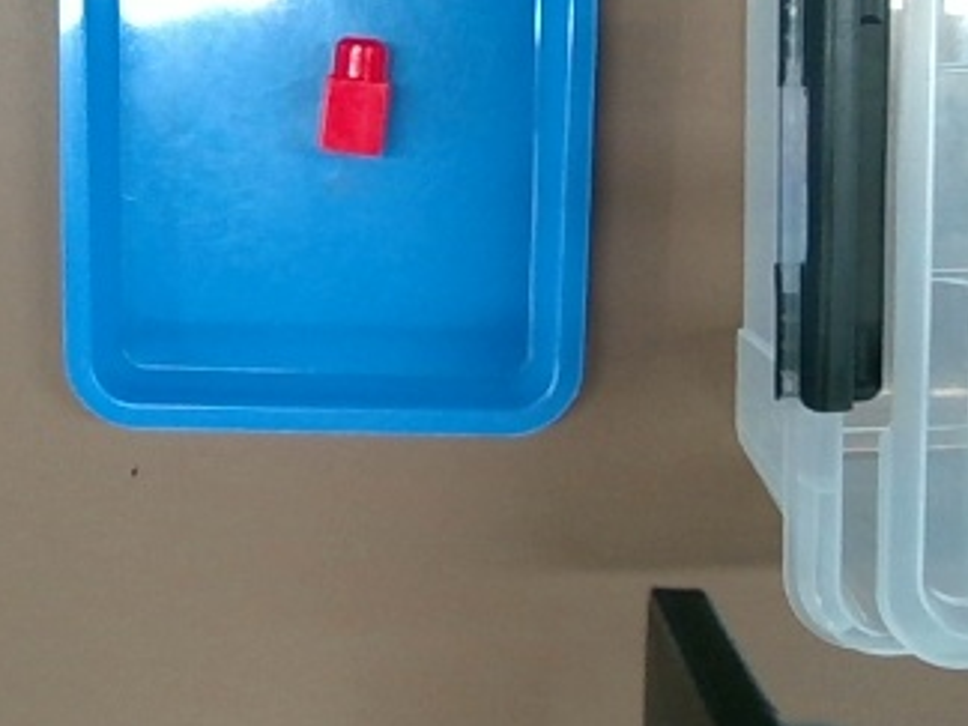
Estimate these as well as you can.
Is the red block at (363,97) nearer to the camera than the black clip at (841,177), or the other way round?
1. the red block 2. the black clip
2
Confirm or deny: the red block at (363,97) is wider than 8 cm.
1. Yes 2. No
2
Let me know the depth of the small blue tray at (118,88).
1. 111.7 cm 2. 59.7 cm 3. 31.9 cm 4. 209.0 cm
2
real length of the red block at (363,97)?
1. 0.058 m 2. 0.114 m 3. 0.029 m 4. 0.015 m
1
